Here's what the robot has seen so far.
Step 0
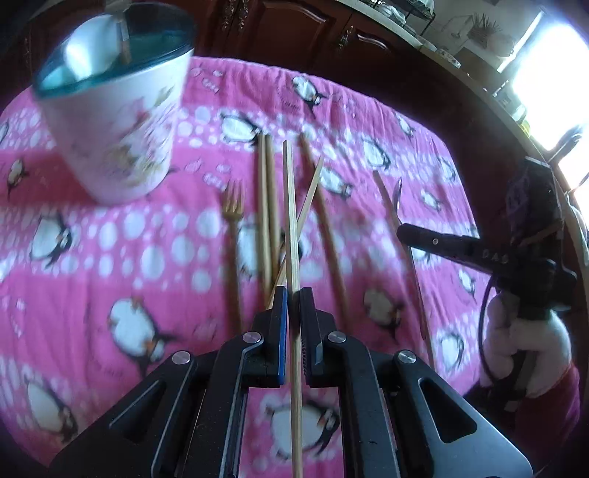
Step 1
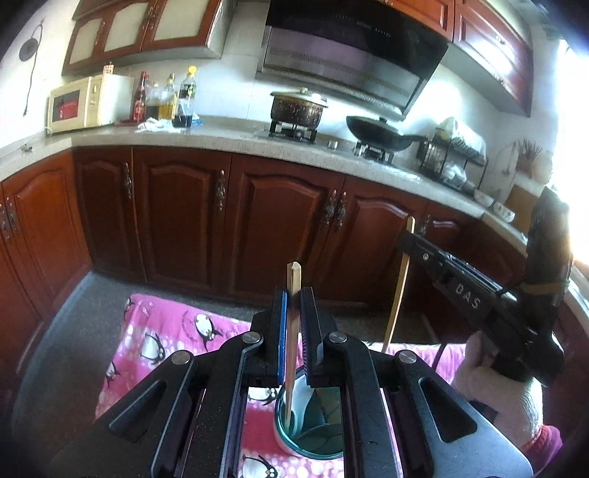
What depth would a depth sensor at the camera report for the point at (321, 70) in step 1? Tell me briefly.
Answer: Depth: 93 cm.
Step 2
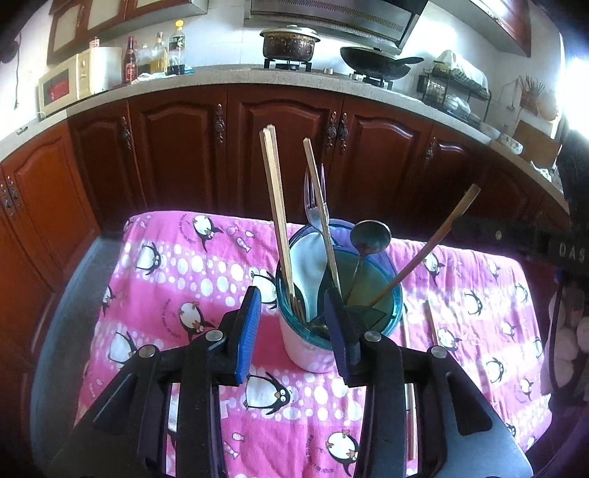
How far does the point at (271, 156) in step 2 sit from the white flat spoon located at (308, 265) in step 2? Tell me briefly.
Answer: roughly 12 cm
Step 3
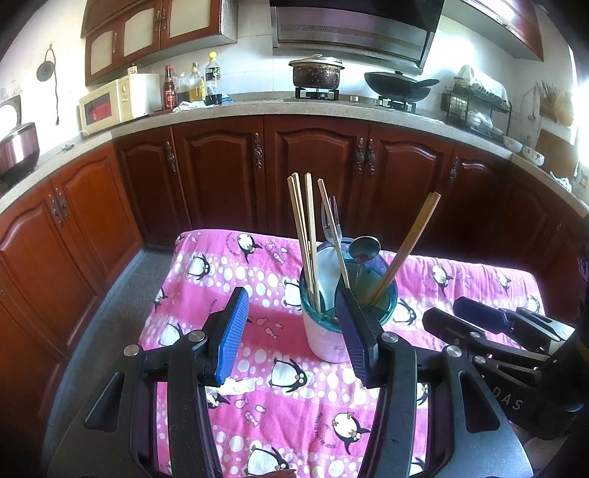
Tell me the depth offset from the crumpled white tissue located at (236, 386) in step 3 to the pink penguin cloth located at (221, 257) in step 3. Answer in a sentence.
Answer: I'd say 17 cm.
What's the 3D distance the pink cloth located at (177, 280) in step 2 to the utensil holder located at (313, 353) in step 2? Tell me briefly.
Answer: Roughly 22 cm in a straight line.
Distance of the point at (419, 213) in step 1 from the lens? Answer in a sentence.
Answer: It's roughly 85 cm from the lens.
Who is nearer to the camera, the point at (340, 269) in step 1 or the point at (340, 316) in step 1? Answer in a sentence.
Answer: The point at (340, 269) in step 1 is closest.
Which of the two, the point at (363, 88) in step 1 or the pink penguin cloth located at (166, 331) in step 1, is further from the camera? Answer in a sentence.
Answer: The point at (363, 88) in step 1 is more distant.
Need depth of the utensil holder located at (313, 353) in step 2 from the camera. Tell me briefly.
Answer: Somewhere near 18 cm.
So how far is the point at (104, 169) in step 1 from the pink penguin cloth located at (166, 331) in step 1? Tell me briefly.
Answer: Around 80 cm, point to point.
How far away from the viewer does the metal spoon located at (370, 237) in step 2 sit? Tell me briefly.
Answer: Roughly 21 cm from the viewpoint.
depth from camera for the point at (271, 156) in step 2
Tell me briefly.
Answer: Maybe 14 cm.
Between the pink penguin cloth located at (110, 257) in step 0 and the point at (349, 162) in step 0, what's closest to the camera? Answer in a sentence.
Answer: I'd say the pink penguin cloth located at (110, 257) in step 0.
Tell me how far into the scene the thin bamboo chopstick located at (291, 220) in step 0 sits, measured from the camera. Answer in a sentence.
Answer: I'd say 16 cm.
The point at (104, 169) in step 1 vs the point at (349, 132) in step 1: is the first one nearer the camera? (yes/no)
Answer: yes
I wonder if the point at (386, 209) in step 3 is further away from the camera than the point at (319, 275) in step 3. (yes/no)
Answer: yes
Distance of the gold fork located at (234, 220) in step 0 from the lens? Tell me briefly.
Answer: Looks like 18 cm.
